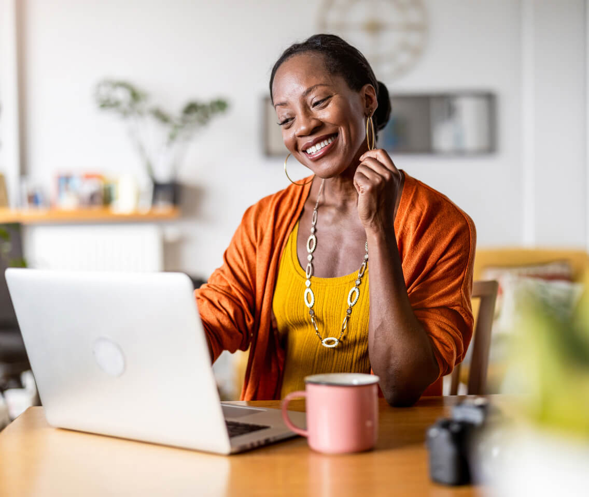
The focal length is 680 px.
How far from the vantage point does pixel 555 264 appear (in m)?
3.61

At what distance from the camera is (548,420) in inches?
14.3

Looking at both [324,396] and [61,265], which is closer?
[324,396]

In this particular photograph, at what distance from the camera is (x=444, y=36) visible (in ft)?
13.7

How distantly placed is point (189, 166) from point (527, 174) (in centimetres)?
209

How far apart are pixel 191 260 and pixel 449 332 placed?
10.6 feet

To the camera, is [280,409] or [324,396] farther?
[280,409]

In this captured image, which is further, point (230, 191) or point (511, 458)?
point (230, 191)

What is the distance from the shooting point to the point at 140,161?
4129 millimetres

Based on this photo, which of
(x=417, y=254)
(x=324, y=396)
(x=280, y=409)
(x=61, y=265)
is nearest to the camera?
(x=324, y=396)

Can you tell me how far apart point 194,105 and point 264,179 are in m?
0.62

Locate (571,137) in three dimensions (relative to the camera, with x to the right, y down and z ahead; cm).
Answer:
(171, -68, 420)

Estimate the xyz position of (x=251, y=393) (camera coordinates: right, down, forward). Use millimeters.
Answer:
(-90, 300, 1411)

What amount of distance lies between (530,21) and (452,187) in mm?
1106

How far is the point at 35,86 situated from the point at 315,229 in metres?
3.23

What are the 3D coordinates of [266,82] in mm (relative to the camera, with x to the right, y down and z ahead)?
(-163, -980, 4004)

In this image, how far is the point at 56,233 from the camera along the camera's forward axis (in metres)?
4.10

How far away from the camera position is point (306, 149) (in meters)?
1.37

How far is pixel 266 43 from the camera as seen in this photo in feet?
13.6

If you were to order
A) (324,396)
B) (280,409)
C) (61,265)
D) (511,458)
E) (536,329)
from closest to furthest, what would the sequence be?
(536,329)
(511,458)
(324,396)
(280,409)
(61,265)

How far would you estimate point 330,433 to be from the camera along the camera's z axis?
0.76 metres

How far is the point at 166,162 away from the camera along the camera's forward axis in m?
4.13

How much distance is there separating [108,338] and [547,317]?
58cm
